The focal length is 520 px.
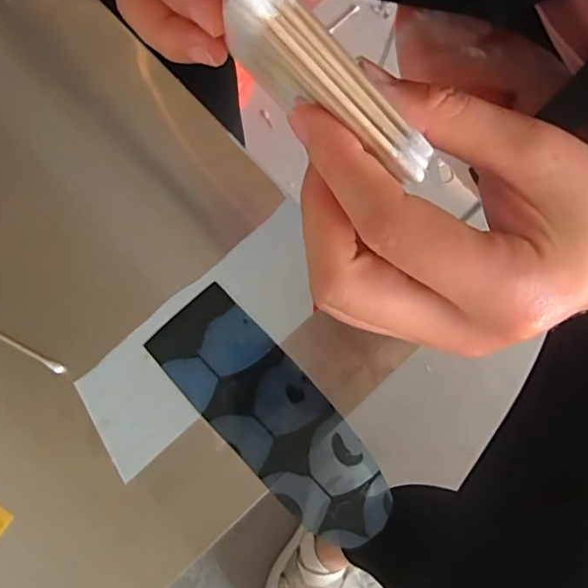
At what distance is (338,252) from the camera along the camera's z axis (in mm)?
158

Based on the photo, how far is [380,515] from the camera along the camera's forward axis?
1.024 ft

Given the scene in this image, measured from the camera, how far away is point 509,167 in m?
0.157

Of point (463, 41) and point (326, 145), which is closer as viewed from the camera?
point (326, 145)

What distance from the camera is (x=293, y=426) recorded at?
312 mm

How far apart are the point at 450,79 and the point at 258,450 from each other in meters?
0.298

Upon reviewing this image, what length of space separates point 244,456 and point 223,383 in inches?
1.77

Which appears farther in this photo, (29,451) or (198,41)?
(29,451)

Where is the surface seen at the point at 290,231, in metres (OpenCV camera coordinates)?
(-0.003, -0.040, 0.333)

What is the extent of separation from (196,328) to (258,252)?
6.1 centimetres

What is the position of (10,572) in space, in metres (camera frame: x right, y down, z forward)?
(-0.161, 0.158, 0.285)

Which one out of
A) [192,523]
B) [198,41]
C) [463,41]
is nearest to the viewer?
[198,41]

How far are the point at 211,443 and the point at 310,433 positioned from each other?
0.060m

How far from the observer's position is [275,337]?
0.320 metres

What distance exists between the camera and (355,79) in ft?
0.482

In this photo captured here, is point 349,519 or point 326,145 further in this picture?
point 349,519

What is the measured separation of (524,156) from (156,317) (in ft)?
0.759

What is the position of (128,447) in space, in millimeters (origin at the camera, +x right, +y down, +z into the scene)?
(-98, 91, 301)

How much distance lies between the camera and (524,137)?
0.157m

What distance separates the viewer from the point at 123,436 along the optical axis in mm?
302

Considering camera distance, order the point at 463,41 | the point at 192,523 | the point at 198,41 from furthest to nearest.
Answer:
the point at 463,41, the point at 192,523, the point at 198,41

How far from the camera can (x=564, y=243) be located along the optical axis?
0.484ft

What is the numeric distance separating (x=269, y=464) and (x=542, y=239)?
0.710 feet
